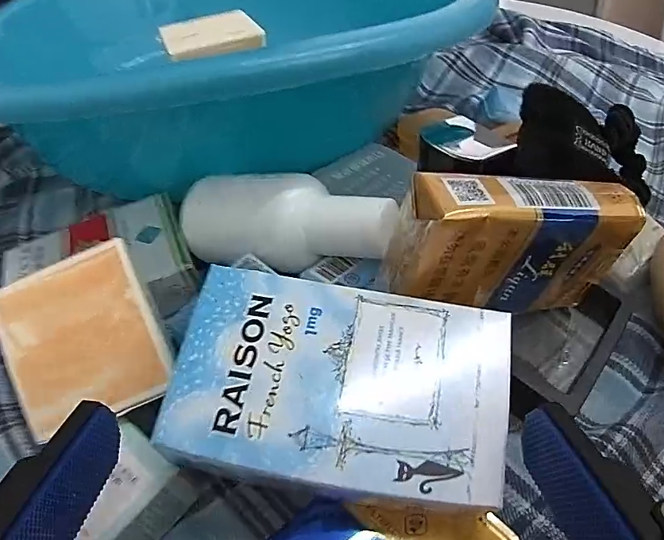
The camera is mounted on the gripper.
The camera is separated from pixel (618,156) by 217 mm.
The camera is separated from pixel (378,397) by 118 mm.
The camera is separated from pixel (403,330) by 128 mm.
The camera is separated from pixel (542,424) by 102 mm.
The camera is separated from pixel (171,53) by 253 mm.
